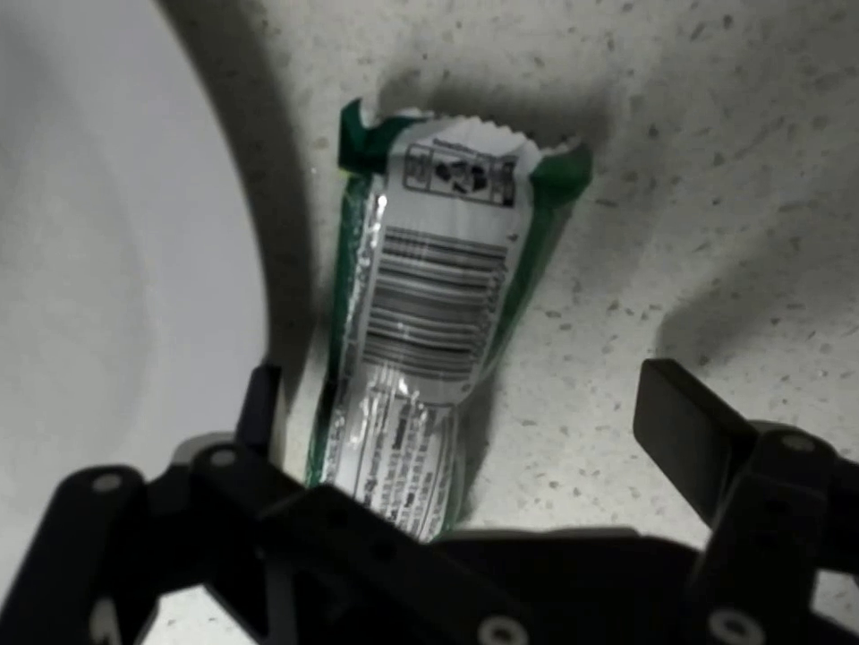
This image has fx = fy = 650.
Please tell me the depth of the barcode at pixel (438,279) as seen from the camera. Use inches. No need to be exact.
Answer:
Depth: 5 in.
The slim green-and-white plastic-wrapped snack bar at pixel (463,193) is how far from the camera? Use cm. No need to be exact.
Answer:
That's 13 cm.
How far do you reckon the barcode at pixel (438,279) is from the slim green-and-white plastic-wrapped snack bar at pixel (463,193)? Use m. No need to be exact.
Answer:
Around 0.02 m, point to point.
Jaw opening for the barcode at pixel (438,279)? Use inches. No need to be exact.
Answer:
My estimate is 1 in.
